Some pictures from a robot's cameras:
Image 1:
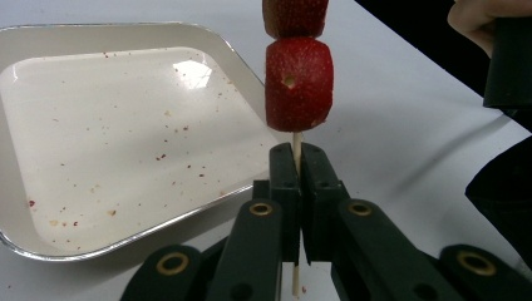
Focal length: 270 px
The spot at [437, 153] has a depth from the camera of 24.3 cm.
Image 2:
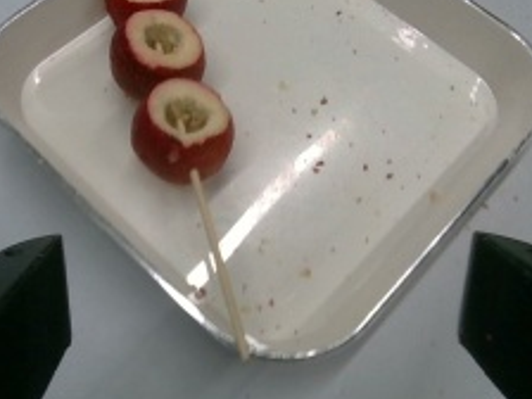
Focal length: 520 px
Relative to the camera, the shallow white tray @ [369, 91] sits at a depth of 19.4 cm.
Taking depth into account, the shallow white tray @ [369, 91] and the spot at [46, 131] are 11.5 cm apart.
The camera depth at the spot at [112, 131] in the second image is 17.2 cm.
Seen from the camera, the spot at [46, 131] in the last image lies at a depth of 17.0 cm.
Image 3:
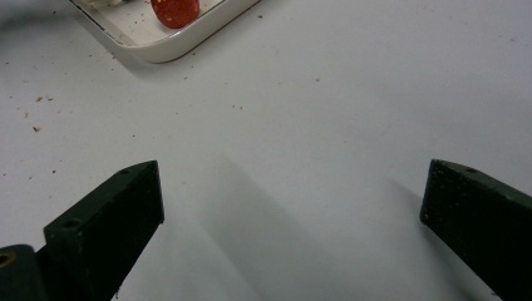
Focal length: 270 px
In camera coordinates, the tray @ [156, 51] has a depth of 15.9 cm.
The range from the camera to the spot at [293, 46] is 16.0 cm.
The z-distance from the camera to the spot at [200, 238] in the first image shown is 13.3 cm.
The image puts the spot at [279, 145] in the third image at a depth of 12.6 cm.
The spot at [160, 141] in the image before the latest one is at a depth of 14.8 cm.
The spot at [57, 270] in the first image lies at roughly 10.8 cm from the camera.
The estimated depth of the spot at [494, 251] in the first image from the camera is 18.9 cm.
